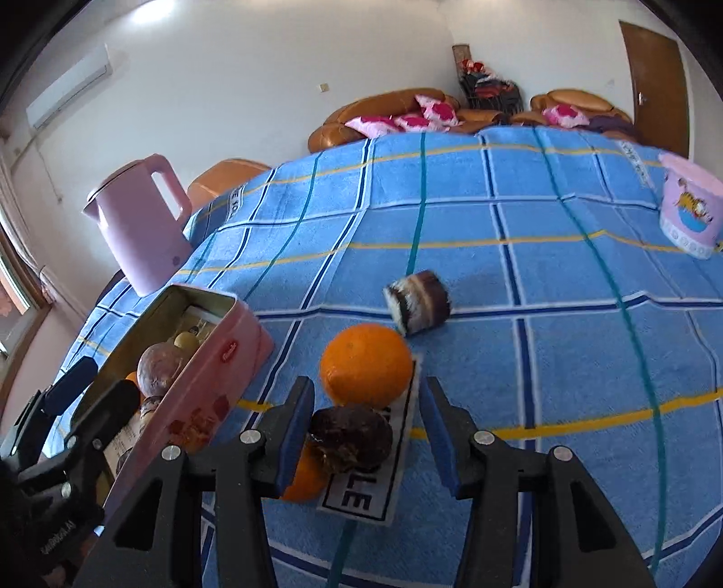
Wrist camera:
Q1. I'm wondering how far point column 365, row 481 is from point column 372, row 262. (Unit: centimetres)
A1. 17 cm

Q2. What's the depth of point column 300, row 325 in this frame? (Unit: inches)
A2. 8 in

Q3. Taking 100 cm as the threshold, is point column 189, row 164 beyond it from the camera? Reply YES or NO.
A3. YES

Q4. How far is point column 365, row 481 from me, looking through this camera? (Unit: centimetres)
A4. 11 cm

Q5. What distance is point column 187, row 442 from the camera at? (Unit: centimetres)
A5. 13 cm

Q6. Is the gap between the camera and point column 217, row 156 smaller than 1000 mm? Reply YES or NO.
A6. NO

